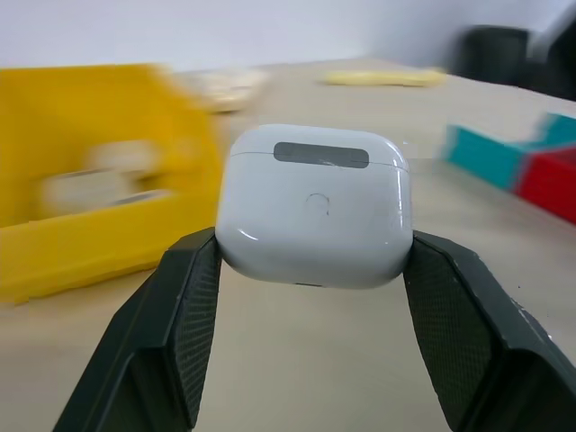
Along the camera's viewing axis, the surface at (389, 257) is 8.8 centimetres out.
The camera is separated from the surface at (353, 212) by 8.9 centimetres.
Ranking the surface at (291, 145) and the surface at (464, 162) by depth, the farther comes out as the surface at (464, 162).
Looking at the surface at (295, 152) and the surface at (44, 305), the camera sits closer to the surface at (295, 152).
The camera sees the surface at (356, 230) at a depth of 8.8 centimetres.
A straight line from the surface at (464, 162) to the surface at (356, 230) would be 29.2 centimetres long.
